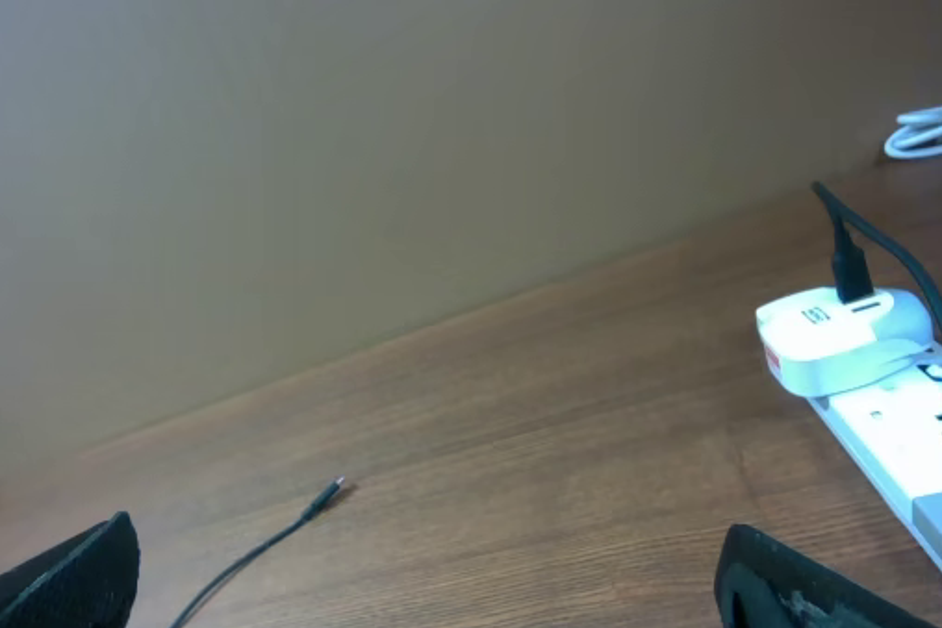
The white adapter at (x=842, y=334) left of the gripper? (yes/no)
No.
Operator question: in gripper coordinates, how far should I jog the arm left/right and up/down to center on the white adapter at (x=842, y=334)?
It's 197 millimeters right and 49 millimeters down.
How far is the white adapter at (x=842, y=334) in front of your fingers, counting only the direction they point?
The white adapter at (x=842, y=334) is 189 millimeters ahead.
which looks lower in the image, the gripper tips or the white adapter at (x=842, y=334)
In the image, the gripper tips appear lower than the white adapter at (x=842, y=334).
